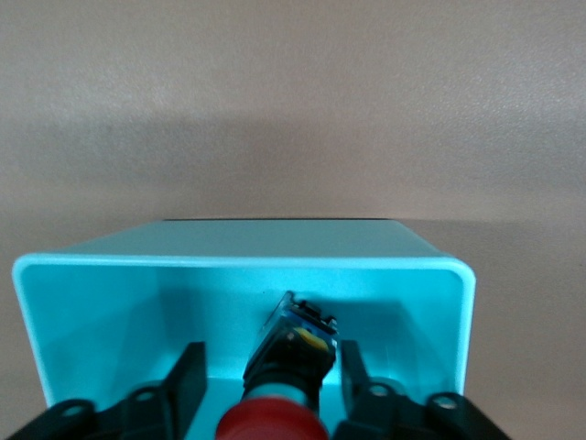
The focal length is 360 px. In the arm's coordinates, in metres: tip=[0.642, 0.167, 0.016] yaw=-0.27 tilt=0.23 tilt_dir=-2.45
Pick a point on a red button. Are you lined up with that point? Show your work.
Red button: pixel (261, 417)
Spot straight below the gripper: (282, 329)
Gap right in the picture: about 0.008 m (as if seen from straight overhead; perspective puts the point's pixel left of the landing spot)
Gap up in the picture: about 0.019 m (as if seen from straight overhead; perspective puts the point's pixel below the landing spot)
Picture right, in the arm's axes = (cos(yaw), sin(yaw)) = (cos(-0.27), sin(-0.27)) = (0.964, -0.267)
Picture up, in the arm's axes = (-sin(yaw), cos(yaw)) = (0.267, 0.964)
Move = gap right * picture right + gap up * picture up = 0.008 * (0.964, -0.267) + 0.019 * (0.267, 0.964) = (0.013, 0.016) m
Target = tip + move = (0.642, 0.167) + (0.013, 0.016) = (0.655, 0.183) m
Distance to move = sqrt(0.013^2 + 0.016^2) = 0.021 m
Lined up (within 0.02 m)? 0.021 >= 0.02, so no
